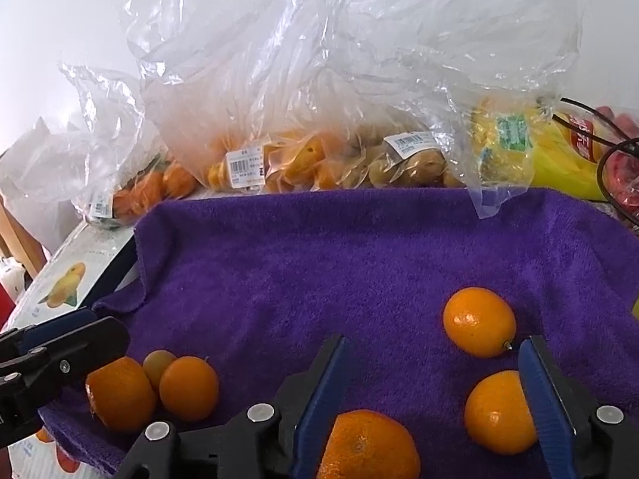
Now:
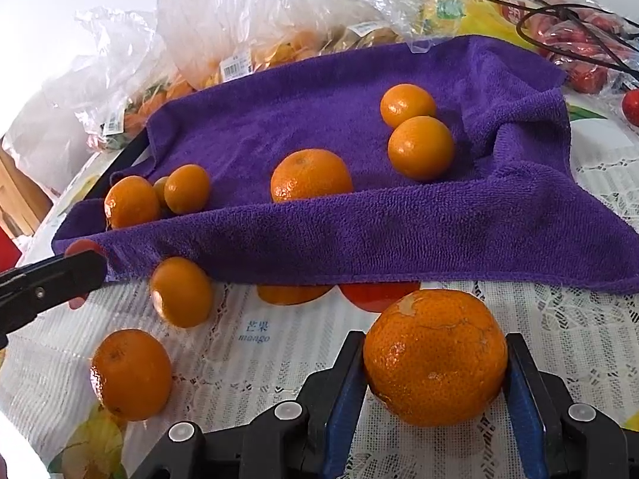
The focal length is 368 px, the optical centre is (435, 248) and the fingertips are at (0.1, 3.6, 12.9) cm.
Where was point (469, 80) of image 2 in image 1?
[549, 270]
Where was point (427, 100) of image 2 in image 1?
[505, 320]
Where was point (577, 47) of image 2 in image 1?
out of view
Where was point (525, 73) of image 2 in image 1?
[611, 259]
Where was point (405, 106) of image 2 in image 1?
[476, 324]
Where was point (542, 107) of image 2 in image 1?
out of view
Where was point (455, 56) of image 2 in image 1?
[525, 216]
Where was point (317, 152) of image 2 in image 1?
[370, 416]
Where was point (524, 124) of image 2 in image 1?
out of view
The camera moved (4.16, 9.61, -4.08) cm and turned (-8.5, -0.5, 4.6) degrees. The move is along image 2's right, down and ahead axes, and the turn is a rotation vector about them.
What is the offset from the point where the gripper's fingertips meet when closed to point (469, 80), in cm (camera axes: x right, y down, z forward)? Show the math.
Match in image 1: (549, 270)
Lens distortion: too large to triangulate
Depth ≈ 24.2 cm
Right of the camera ≈ 2.4 cm
Down from the camera ≈ -12.0 cm
Offset = (right, down, depth) - fingertips = (2.4, -12.0, 24.2) - (0.1, 3.6, 12.9) = (2.3, -15.6, 11.3) cm
Between the fingers? no
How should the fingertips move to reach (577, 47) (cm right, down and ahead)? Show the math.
Match in image 1: out of view, so can't triangulate
Depth ≈ 25.3 cm
Right of the camera ≈ 11.7 cm
Down from the camera ≈ -16.6 cm
Offset = (right, down, depth) - fingertips = (11.7, -16.6, 25.3) - (0.1, 3.6, 12.9) = (11.6, -20.2, 12.4) cm
Between the fingers? no
